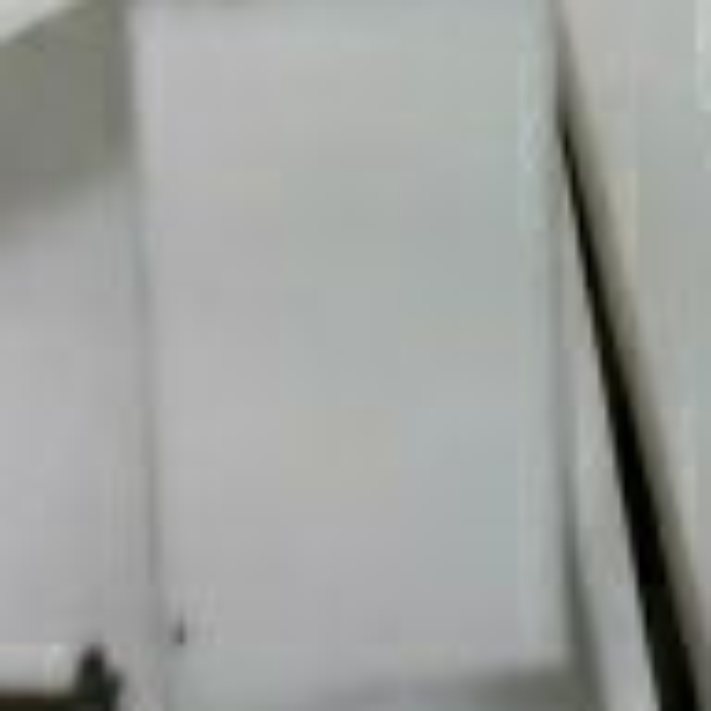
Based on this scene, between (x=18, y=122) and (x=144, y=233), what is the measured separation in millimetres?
93

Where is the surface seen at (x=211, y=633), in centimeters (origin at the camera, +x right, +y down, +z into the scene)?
(-1.1, 1.2, 9.2)

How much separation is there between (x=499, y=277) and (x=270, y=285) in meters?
0.017

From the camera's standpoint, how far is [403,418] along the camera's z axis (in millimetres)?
89

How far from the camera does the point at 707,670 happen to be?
0.160 meters

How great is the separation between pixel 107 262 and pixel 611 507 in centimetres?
7.6

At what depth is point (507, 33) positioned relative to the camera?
8.6 cm

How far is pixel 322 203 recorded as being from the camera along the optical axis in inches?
3.46

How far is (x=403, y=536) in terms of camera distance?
0.296 feet

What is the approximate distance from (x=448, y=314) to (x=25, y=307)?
0.106 meters

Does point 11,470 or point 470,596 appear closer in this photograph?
point 470,596

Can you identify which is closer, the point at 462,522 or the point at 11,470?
the point at 462,522

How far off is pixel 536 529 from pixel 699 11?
0.072m

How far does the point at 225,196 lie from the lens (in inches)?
3.47

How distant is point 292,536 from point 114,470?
0.097m

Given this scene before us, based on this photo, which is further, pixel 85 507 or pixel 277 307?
pixel 85 507

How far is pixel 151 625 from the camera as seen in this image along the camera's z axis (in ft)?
0.610

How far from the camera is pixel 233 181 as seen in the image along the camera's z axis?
88 millimetres

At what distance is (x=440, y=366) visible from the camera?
8.9cm

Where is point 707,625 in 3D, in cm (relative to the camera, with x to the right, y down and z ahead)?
(4.8, 2.1, 15.8)

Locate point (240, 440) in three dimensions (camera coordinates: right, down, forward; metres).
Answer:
(-0.008, 0.003, 0.090)
